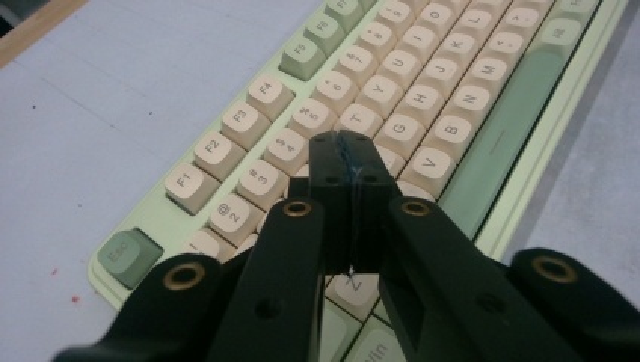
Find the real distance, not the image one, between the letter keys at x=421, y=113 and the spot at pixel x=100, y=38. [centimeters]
Roughly 27.7 centimetres
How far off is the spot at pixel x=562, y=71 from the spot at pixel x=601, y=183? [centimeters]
Roughly 5.4 centimetres
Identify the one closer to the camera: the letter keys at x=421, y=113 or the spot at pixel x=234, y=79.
The letter keys at x=421, y=113
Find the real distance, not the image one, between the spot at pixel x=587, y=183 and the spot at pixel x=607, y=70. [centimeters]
Roughly 7.1 centimetres
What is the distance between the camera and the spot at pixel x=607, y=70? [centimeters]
Roughly 17.1 centimetres
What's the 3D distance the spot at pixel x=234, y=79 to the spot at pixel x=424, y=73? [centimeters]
Roughly 12.7 centimetres
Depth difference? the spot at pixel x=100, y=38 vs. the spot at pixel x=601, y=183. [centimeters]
Roughly 12.7 centimetres
